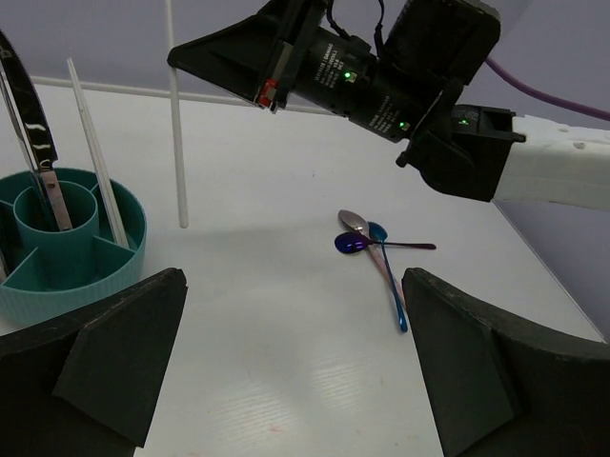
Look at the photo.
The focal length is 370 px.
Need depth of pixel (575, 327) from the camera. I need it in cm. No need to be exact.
68 cm
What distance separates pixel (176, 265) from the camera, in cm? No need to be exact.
46 cm
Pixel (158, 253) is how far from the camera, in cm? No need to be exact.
46 cm
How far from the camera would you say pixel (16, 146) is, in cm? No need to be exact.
48 cm
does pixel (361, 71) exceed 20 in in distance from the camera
no
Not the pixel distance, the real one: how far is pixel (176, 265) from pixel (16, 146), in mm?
264 mm
